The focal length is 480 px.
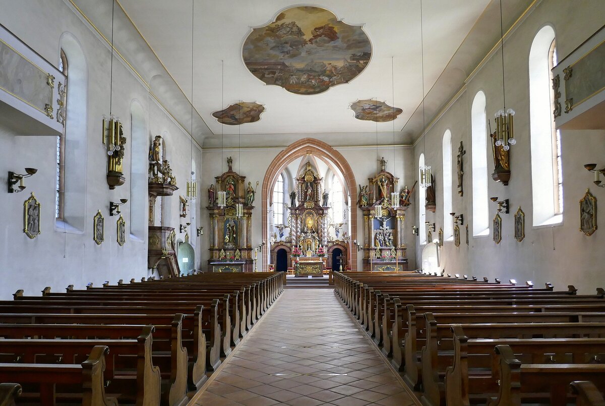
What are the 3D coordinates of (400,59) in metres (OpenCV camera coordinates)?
(3.03, -4.45, 14.90)

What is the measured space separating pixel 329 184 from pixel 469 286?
2372cm

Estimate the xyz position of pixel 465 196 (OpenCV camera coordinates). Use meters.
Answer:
(5.25, -0.21, 15.41)

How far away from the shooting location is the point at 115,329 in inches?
161

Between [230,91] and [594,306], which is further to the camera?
[230,91]

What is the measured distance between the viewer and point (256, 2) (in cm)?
1159

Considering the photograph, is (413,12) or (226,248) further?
(226,248)

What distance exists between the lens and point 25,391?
3.69 m

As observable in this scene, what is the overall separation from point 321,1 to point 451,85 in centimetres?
691

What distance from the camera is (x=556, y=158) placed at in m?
10.5

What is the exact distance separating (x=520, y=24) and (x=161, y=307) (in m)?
10.4

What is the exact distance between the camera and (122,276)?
13.1 metres

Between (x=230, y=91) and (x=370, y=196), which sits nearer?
(x=230, y=91)

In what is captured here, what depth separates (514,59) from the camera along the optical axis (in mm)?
11734

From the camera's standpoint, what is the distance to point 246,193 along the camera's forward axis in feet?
79.5

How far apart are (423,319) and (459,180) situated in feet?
38.1

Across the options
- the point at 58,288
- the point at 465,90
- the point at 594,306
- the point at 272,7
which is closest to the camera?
the point at 594,306

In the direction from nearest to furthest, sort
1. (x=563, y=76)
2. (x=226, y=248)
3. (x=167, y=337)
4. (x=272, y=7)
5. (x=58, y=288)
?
(x=167, y=337)
(x=563, y=76)
(x=58, y=288)
(x=272, y=7)
(x=226, y=248)

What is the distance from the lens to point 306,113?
68.5ft

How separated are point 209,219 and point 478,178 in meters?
13.7

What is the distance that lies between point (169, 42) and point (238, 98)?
5394mm

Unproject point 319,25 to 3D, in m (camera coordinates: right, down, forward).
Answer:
(0.47, -4.79, 12.93)

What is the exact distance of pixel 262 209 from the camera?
2431 cm
